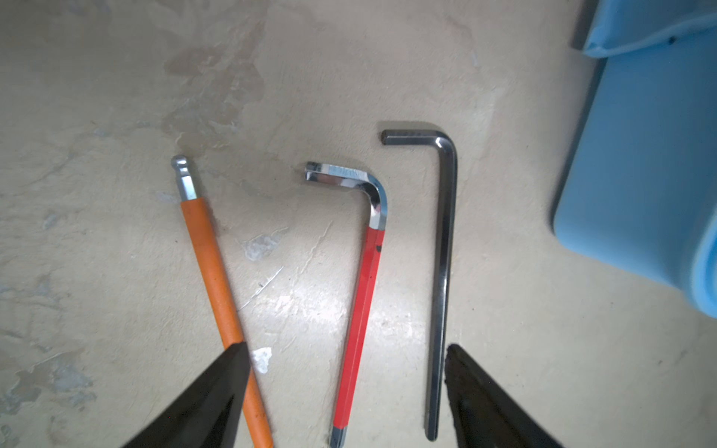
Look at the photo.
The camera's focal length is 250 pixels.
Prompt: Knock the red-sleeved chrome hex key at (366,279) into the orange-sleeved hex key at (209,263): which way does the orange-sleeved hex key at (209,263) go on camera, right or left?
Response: Left

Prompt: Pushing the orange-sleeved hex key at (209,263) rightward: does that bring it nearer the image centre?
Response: Yes

